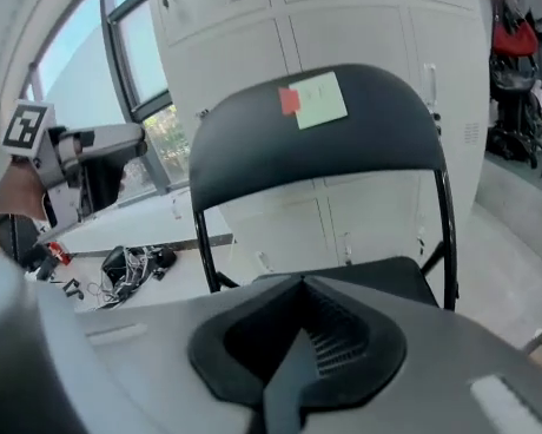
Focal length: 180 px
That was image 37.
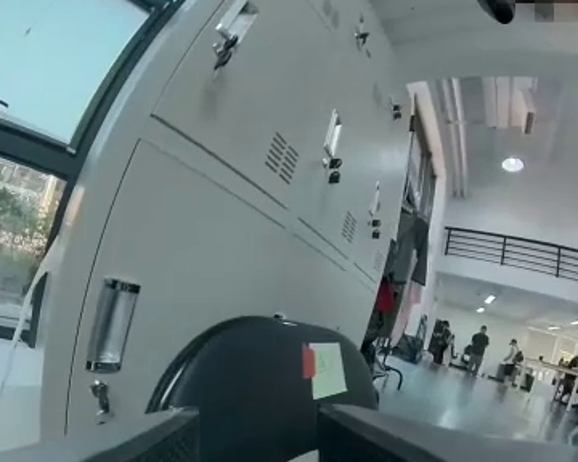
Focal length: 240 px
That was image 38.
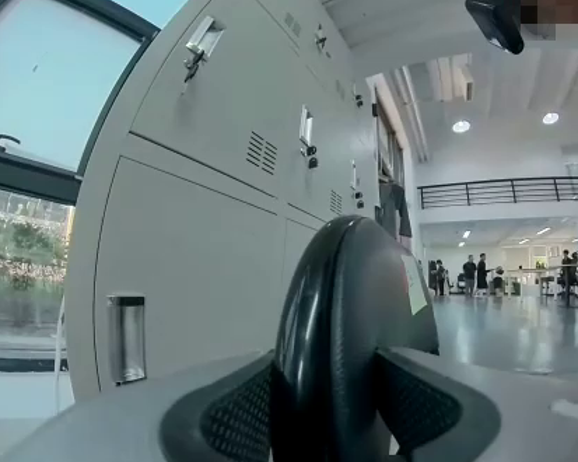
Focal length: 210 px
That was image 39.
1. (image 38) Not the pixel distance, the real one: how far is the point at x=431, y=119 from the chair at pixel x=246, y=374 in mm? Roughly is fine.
5660
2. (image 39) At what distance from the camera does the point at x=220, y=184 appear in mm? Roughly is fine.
300
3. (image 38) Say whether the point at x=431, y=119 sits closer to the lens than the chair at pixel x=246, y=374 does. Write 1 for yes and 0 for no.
0
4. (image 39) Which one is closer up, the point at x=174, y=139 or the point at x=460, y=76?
point at x=174, y=139
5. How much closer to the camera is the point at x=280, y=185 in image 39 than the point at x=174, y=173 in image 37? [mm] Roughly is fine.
986
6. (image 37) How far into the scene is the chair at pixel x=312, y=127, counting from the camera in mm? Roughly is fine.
236
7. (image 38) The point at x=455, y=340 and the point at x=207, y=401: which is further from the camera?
point at x=455, y=340
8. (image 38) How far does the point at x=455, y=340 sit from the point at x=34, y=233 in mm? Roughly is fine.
8408
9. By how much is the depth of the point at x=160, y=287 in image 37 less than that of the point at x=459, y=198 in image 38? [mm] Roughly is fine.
5439
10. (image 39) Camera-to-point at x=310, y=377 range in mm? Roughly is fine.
68
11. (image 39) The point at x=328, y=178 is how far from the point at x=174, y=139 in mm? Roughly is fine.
396
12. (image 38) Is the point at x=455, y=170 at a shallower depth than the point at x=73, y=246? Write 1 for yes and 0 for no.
0
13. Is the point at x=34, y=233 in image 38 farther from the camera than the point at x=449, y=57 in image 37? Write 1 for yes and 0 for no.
1
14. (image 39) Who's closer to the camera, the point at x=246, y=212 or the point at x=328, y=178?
point at x=246, y=212
